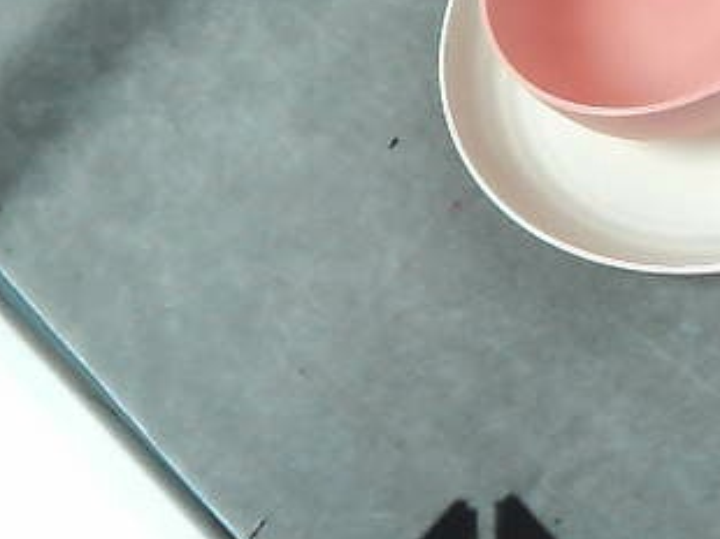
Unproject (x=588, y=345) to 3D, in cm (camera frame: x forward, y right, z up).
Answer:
(35.1, 7.8, -2.6)

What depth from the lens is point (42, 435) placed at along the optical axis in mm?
451

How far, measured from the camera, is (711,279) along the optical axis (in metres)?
0.339

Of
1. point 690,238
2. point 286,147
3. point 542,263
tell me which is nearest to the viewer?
point 690,238

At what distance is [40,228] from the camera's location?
496 mm

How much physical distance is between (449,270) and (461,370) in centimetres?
4.0

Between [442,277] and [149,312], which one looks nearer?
[442,277]

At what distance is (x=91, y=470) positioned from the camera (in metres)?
0.432

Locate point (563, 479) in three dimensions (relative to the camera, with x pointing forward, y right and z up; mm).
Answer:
(337, 66, -69)

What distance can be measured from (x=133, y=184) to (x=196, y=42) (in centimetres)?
7.3

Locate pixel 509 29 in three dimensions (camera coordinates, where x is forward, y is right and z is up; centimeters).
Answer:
(35.7, 5.1, 8.3)

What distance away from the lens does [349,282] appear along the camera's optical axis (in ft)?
1.335

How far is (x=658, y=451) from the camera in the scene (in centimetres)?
32.5

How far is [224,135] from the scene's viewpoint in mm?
466

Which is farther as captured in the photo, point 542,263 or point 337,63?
point 337,63

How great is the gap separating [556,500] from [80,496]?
19.8 cm

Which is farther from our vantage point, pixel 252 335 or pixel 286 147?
pixel 286 147

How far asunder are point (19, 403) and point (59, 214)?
0.286 ft

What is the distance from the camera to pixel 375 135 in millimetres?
428

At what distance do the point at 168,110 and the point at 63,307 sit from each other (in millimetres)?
99

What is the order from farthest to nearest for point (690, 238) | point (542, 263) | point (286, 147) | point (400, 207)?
point (286, 147) > point (400, 207) > point (542, 263) > point (690, 238)

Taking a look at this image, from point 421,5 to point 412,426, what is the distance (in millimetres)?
182

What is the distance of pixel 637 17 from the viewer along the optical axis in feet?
1.247
